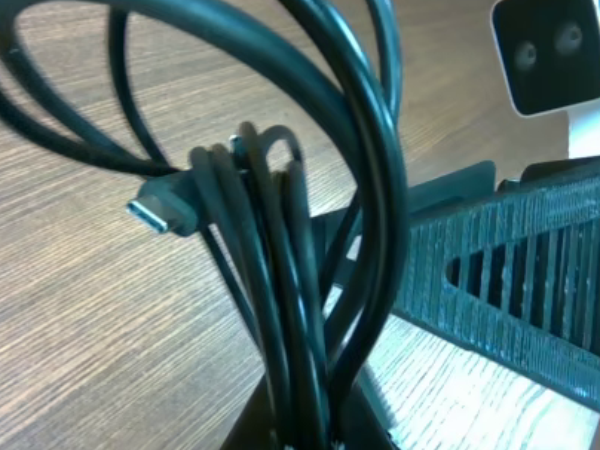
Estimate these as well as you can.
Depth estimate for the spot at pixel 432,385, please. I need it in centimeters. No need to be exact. It's about 38 centimeters away.
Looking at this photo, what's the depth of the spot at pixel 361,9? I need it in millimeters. The camera is 536 millimeters from the spot at pixel 361,9.
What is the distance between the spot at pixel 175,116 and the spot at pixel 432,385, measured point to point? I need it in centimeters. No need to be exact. It's about 29 centimeters.
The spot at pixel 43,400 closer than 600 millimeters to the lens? Yes
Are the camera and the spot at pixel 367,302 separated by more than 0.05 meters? Yes
